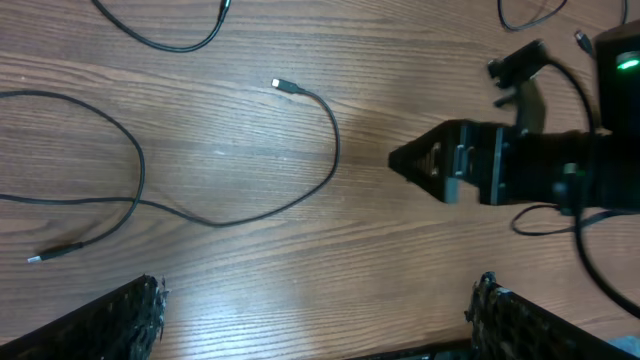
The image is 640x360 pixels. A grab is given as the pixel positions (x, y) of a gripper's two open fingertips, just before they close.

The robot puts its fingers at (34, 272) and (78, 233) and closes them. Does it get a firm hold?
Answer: No

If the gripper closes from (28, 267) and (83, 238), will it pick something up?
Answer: No

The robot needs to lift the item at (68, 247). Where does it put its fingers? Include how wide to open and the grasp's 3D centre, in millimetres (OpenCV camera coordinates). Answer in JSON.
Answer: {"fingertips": [[60, 235], [73, 260]], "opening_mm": 29, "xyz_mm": [-265, 70, 335]}

